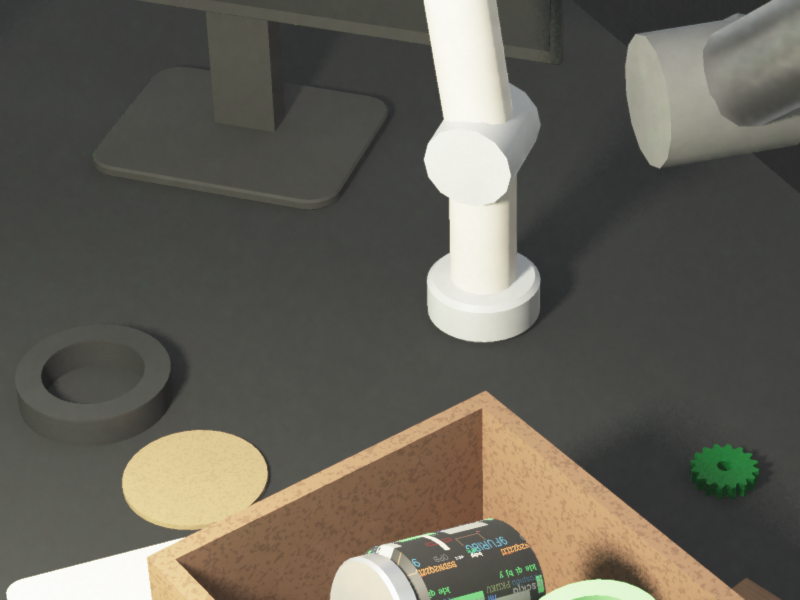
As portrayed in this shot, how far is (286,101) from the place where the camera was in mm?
2071

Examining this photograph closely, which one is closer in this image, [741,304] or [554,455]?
[554,455]

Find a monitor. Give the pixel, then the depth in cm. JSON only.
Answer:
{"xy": [272, 118], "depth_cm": 202.5}

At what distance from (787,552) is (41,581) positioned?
50.3cm

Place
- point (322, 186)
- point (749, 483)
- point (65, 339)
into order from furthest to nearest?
point (322, 186) > point (65, 339) > point (749, 483)

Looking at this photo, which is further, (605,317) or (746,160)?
(746,160)

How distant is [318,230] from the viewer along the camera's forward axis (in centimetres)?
193.1

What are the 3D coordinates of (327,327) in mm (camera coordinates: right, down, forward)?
(-55, 21, 1827)

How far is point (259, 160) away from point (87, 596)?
0.519 meters

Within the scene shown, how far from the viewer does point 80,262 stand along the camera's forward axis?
6.246ft

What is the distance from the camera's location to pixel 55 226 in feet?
6.382

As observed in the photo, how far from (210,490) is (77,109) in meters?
0.533

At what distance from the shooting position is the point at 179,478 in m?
1.684

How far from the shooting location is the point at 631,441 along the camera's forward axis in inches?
67.34

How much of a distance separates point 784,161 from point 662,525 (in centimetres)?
125.2

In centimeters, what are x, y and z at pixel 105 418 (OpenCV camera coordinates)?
(-21.0, 8.5, 170.8)

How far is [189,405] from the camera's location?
1756 mm

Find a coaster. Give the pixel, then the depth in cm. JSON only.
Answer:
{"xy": [194, 479], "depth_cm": 168.3}

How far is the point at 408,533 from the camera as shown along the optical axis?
5.151 feet
